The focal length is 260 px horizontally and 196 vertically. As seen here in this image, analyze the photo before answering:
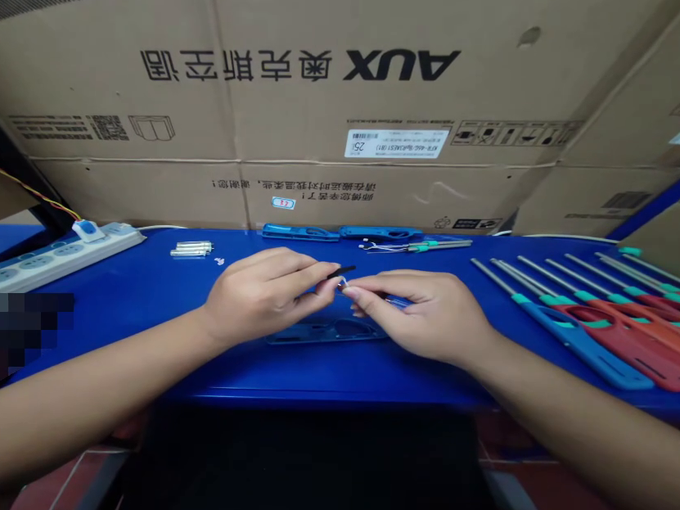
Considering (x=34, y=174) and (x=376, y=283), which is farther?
(x=34, y=174)

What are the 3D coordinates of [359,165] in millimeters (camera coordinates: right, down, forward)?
(27, -189, 447)

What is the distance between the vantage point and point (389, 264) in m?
0.46

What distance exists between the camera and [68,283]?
325 mm

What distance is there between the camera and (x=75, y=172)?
1.296 feet

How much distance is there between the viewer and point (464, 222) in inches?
22.68

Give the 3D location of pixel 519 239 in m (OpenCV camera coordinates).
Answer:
(0.352, -0.037, 0.606)

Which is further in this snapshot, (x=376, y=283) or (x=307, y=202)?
(x=307, y=202)

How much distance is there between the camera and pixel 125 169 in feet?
1.32

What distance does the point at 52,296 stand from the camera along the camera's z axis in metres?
0.28

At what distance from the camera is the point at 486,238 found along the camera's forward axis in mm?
592

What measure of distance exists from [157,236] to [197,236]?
0.238 ft

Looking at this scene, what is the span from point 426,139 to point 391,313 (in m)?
0.36

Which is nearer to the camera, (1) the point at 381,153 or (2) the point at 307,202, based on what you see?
(1) the point at 381,153

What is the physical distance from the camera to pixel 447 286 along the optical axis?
0.21 m

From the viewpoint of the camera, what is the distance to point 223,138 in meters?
0.39

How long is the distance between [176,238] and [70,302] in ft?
0.72

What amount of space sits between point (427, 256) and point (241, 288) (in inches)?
15.20

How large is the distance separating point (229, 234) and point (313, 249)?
0.19m

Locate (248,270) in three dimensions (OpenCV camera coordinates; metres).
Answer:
(-0.067, 0.015, 0.182)

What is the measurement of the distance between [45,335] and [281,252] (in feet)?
1.20
